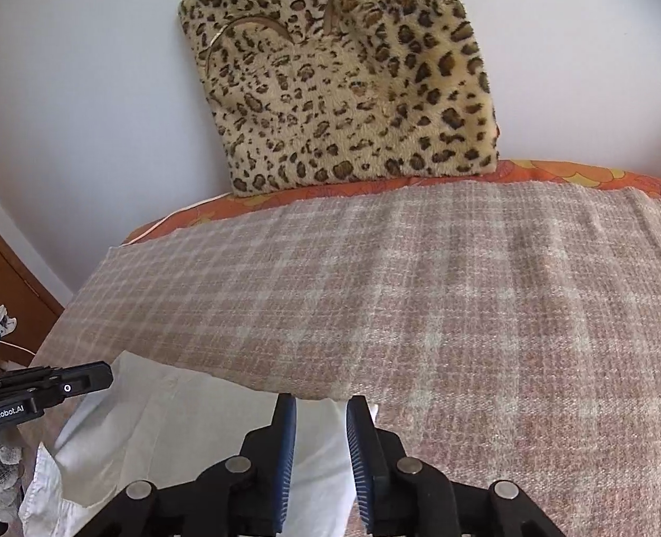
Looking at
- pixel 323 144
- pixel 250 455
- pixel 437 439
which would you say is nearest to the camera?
pixel 250 455

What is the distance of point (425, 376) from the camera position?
0.170 meters

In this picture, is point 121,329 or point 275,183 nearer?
point 121,329

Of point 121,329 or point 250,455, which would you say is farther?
point 121,329

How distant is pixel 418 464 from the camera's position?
7.1 cm

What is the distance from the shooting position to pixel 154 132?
540mm

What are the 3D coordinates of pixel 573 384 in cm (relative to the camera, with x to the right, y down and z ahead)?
(13.4, 5.6, 13.2)

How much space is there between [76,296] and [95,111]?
40.7 centimetres

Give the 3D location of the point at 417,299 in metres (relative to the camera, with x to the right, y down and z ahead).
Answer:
(0.059, 0.020, 0.215)

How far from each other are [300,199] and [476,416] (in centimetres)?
31.8

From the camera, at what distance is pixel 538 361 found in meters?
0.151

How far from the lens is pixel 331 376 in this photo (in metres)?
0.190

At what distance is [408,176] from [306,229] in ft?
0.434

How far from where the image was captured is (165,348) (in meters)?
0.265

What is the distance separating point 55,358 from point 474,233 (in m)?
0.555

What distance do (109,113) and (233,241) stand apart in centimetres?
49.2

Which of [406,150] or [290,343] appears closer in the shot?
[290,343]

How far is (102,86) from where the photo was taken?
0.465m

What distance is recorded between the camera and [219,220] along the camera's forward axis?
0.435 metres

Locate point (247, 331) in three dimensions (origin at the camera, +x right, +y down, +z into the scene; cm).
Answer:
(-6.5, 4.8, 24.6)

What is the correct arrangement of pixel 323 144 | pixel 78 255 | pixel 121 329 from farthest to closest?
pixel 78 255 → pixel 323 144 → pixel 121 329

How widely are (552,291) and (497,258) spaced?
2.01 inches

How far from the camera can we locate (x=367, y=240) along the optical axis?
0.282 metres
